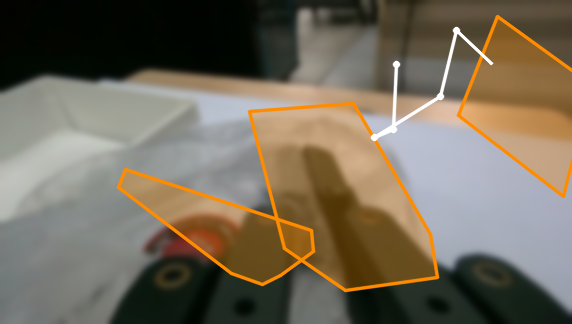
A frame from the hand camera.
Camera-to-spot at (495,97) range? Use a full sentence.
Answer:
In camera coordinates, the spot at (495,97) has a depth of 165.4 cm.
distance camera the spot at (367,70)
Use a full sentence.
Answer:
The image puts the spot at (367,70) at a depth of 211.9 cm.
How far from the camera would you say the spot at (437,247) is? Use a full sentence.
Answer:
The range from the camera to the spot at (437,247) is 23.1 cm.
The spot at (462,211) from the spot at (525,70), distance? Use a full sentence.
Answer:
The real-world distance between the spot at (462,211) and the spot at (525,70) is approximately 220.0 cm.
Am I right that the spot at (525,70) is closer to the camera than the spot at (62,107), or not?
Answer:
No
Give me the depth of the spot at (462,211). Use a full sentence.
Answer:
The spot at (462,211) appears at a camera distance of 25.7 cm.
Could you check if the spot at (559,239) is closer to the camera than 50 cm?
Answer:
Yes
